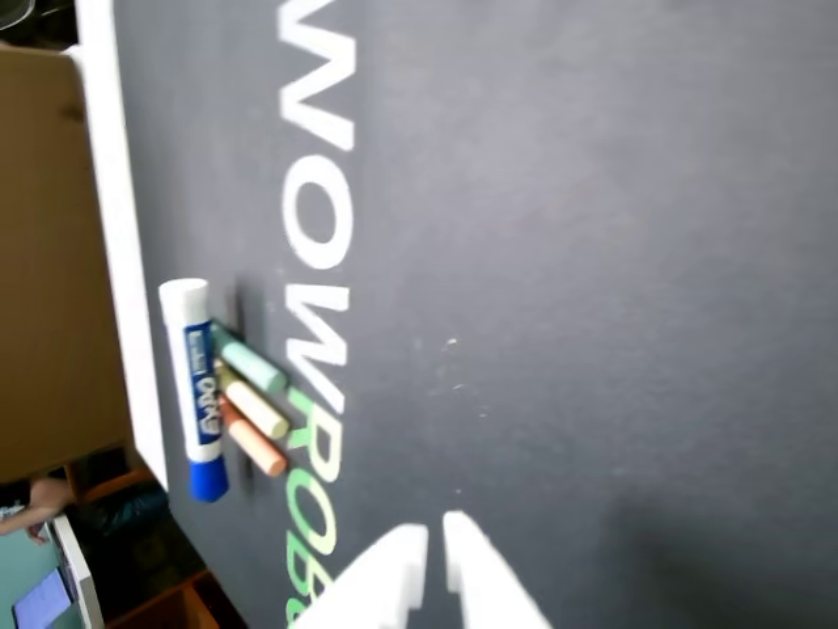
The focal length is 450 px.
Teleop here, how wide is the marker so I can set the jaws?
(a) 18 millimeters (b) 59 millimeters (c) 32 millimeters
(a) 18 millimeters
